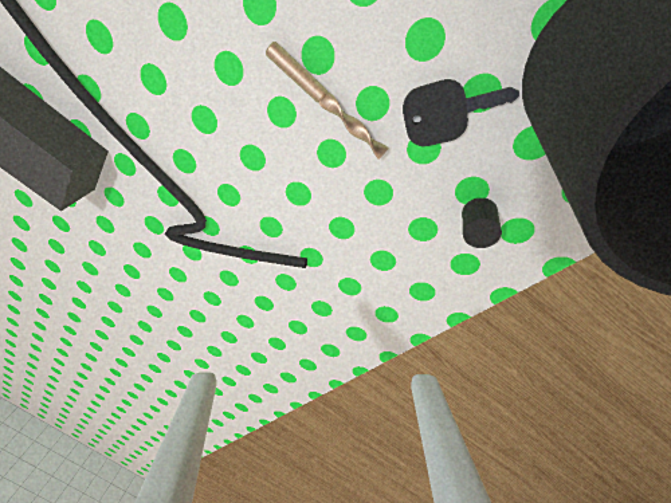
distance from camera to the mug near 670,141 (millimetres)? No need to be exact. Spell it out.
One hundred fifty millimetres.
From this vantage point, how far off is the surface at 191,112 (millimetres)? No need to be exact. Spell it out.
One hundred ninety-nine millimetres.
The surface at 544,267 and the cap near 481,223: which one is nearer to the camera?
The cap near 481,223.
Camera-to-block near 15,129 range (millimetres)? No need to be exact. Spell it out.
One hundred ninety-five millimetres.
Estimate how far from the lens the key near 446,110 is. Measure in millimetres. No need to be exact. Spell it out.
One hundred sixty-eight millimetres.
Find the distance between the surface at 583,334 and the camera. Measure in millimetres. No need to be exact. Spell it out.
One thousand two hundred twenty-four millimetres.
